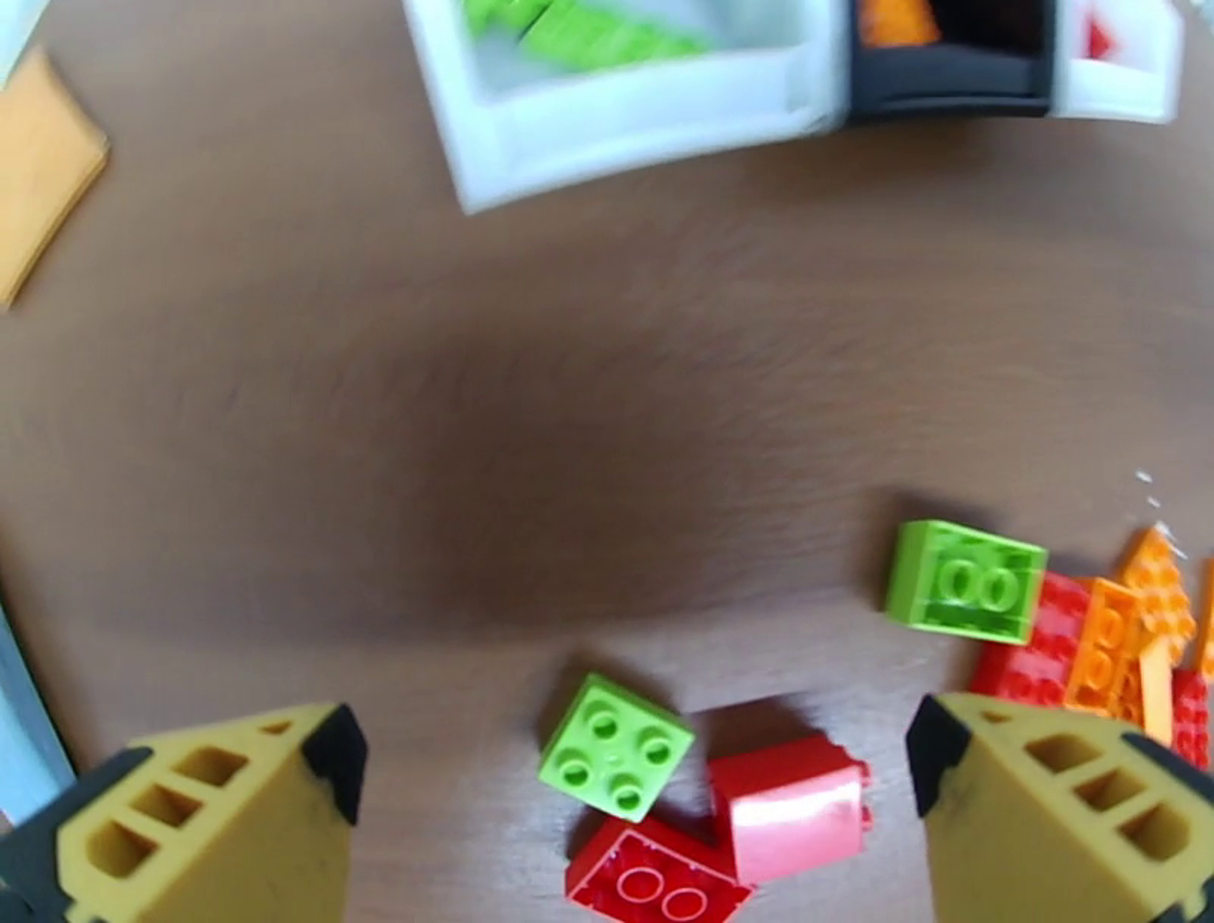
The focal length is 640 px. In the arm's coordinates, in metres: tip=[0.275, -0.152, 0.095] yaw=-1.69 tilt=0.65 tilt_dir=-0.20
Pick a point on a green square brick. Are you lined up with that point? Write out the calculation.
Green square brick: pixel (616, 747)
Where the gripper would land, going straight down: (605, 664)
Gap right in the image ≈ 0.001 m
Gap up in the image ≈ -0.020 m
Image right, in the arm's axes = (cos(yaw), sin(yaw)) = (cos(-1.69), sin(-1.69)) = (-0.119, -0.993)
Image up, in the arm's axes = (-sin(yaw), cos(yaw)) = (0.993, -0.119)
Move = gap right * image right + gap up * image up = 0.001 * (-0.119, -0.993) + (-0.020) * (0.993, -0.119) = (-0.020, 0.001) m
Target = tip + move = (0.275, -0.152) + (-0.020, 0.001) = (0.255, -0.151) m
Distance to move = sqrt((-0.020)^2 + 0.001^2) = 0.02002 m
Lined up (within 0.02 m)? 0.02002 >= 0.02, so no
